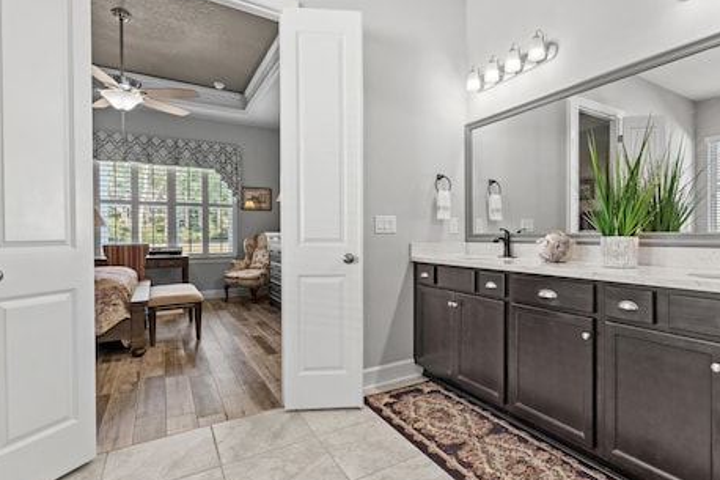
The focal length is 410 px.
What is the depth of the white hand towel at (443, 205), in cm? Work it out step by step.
Edge pixels: (443, 189), (443, 220)
Actual size ≈ 22.9 cm
Size in the image = 220 - 189 = 31 px
Distance = focal length * actual size / size in the image = 410 * 22.9 / 31 = 302.9 cm
